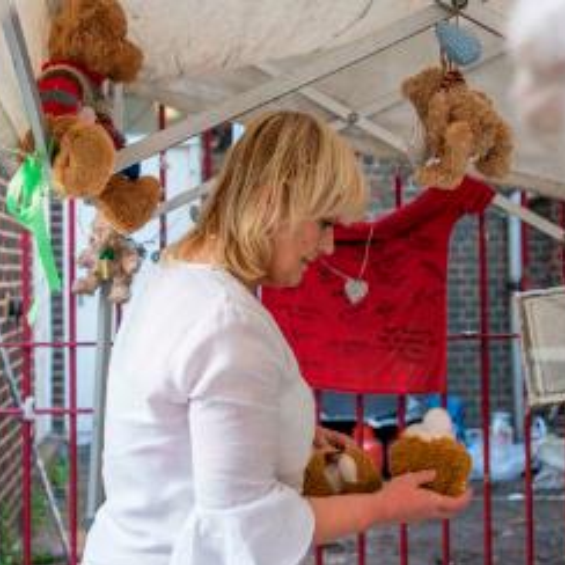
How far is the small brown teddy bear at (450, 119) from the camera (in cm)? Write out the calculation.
Endpoints: (445, 65), (445, 188)
Physical size ≈ 22.6 cm
Apparent size = 188 - 65 = 123 px
Focal length ≈ 1090 px
Depth = focal length * physical size / apparent size = 1090 * 22.6 / 123 = 200.3 cm
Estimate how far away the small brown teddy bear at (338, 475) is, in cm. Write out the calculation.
Endpoints: (303, 481), (382, 477)
Physical size ≈ 11.9 cm
Apparent size = sqrt((382 - 303)^2 + (481 - 477)^2) = 79 px
Depth = focal length * physical size / apparent size = 1090 * 11.9 / 79 = 164.2 cm
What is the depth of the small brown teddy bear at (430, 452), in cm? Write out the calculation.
Endpoints: (438, 407), (438, 493)
Physical size ≈ 13.4 cm
Apparent size = 493 - 407 = 86 px
Depth = focal length * physical size / apparent size = 1090 * 13.4 / 86 = 169.8 cm
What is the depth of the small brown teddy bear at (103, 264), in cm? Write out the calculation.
Endpoints: (103, 218), (76, 294)
Physical size ≈ 16.7 cm
Apparent size = sqrt((103 - 76)^2 + (294 - 218)^2) = 81 px
Depth = focal length * physical size / apparent size = 1090 * 16.7 / 81 = 224.7 cm
